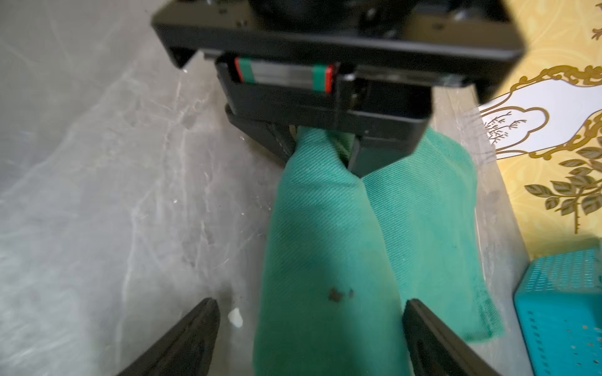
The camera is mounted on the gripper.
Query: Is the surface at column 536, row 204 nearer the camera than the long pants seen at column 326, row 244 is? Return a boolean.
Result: False
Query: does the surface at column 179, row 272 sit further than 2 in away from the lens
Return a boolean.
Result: True
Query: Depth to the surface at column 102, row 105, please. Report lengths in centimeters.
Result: 10.5 cm
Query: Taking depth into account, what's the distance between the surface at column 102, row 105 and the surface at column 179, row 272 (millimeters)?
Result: 86 mm
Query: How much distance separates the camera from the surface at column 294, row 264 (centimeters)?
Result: 9.4 cm
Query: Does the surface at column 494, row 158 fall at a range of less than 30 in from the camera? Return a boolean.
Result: True
